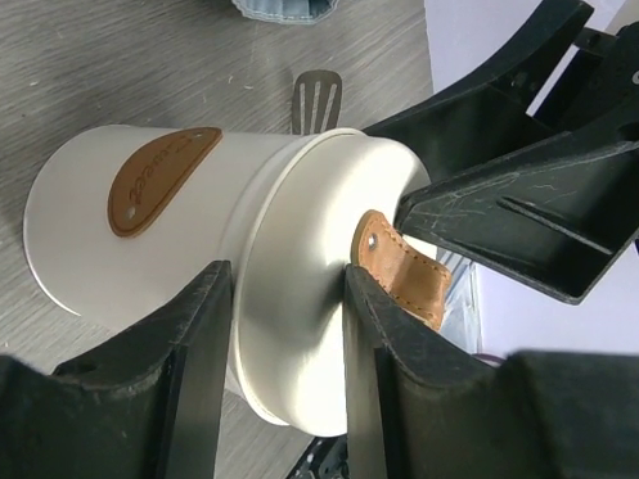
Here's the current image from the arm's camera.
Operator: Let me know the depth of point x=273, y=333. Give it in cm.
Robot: 15 cm
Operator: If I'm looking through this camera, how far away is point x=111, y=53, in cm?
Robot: 24 cm
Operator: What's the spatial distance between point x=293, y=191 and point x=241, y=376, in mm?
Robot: 59 mm
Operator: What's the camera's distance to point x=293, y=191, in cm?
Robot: 15 cm
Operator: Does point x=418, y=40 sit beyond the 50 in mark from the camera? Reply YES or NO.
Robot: NO
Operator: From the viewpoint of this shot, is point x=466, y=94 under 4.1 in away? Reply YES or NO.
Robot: NO
